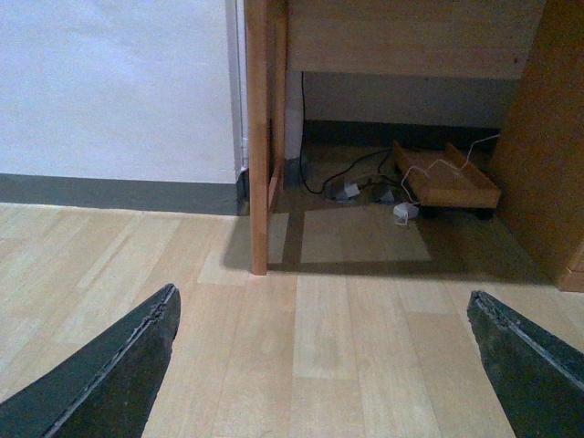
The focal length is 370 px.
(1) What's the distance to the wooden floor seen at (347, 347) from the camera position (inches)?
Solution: Its depth is about 28 in.
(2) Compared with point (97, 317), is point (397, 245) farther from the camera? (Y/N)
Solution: Y
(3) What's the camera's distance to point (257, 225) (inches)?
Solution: The camera is 33 in from point (257, 225).
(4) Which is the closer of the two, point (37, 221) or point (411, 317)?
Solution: Point (411, 317).
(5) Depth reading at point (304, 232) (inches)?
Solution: Roughly 42 in from the viewpoint.
